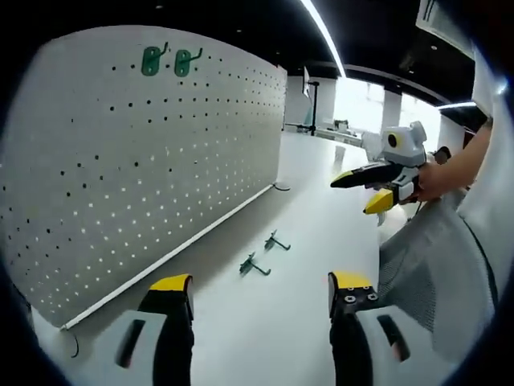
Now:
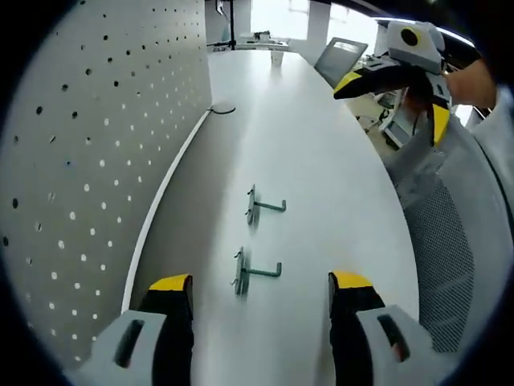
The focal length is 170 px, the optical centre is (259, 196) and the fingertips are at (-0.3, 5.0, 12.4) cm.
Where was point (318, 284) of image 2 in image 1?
[295, 289]
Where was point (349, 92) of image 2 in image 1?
[343, 184]
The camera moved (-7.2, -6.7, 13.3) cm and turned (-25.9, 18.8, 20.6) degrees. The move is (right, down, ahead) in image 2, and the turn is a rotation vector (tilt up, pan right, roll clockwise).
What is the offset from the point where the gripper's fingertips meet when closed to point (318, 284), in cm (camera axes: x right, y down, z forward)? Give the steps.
Match in image 1: (295, 289)
Lens distortion: large, but it mostly cancels out here
With the camera's turn undone = (295, 289) rotated by (25.9, -18.8, -20.6) degrees = (251, 198)
Shift in y = 198 - 284 = -86 px
Pixels from centre = 198 - 196 = 2 px
Depth = (focal length * move down - pixels from centre * move ahead) / shift = (170 * (-6.7) - 2 * 13.3) / (-86) = (-1139 - 26.6) / (-86) = -1165.6 / (-86) = 13.6 cm
Right of the camera ~ 5.5 cm
Down from the camera ~ 8.1 cm
Offset = (right, down, depth) - fingertips = (5.5, 8.1, 13.6) - (-0.3, 5.0, 12.4) = (5.8, 3.1, 1.2) cm
Between the fingers? no
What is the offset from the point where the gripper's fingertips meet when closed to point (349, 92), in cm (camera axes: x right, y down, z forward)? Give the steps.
Match in image 1: (343, 184)
Lens distortion: too large to triangulate
Depth by eye ~ 14.6 cm
Right of the camera ~ 10.3 cm
Down from the camera ~ -11.9 cm
Offset = (right, down, depth) - fingertips = (10.3, -11.9, 14.6) - (-0.3, 5.0, 12.4) = (10.6, -16.9, 2.2) cm
Between the fingers? no
